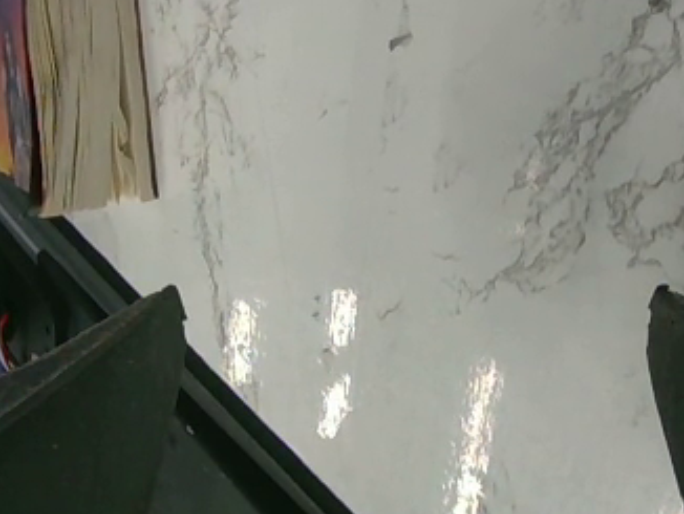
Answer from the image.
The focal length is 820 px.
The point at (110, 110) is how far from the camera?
Maybe 0.332 m.
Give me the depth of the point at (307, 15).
Roughly 0.240 m.
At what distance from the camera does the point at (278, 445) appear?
About 0.311 m from the camera.
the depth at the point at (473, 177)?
Somewhere near 0.200 m.
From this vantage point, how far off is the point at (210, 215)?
Approximately 0.315 m.
